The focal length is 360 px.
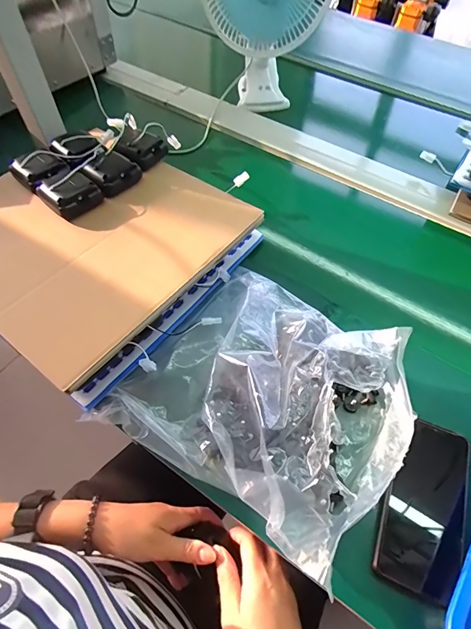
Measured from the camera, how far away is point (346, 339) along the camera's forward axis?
372 millimetres

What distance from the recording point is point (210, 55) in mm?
2037

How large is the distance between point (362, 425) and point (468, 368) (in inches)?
7.25

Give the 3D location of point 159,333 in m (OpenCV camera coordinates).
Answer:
(-0.096, 0.024, 0.460)

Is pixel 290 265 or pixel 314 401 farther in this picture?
pixel 290 265

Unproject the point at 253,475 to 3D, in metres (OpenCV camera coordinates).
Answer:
(0.018, 0.164, 0.366)

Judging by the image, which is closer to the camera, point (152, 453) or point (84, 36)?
point (152, 453)

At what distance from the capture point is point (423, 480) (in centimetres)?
53.5

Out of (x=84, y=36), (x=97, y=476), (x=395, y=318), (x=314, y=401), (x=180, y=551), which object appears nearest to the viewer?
(x=314, y=401)

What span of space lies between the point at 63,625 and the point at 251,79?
892 mm

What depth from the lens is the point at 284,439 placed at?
31.0 centimetres

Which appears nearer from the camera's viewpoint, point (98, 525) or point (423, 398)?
point (98, 525)

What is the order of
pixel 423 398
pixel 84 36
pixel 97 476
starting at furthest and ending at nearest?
pixel 84 36
pixel 97 476
pixel 423 398

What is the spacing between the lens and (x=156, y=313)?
0.413 meters

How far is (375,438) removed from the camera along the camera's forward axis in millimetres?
401

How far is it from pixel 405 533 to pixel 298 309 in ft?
0.955

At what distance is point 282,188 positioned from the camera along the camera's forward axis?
0.756m

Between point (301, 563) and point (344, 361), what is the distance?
180 mm

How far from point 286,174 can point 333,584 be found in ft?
2.209

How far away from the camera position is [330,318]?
493 mm

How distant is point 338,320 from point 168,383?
24.1cm

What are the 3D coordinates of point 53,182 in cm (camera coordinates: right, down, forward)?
(-24.6, -17.7, 49.3)

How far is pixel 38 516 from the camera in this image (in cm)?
35.3
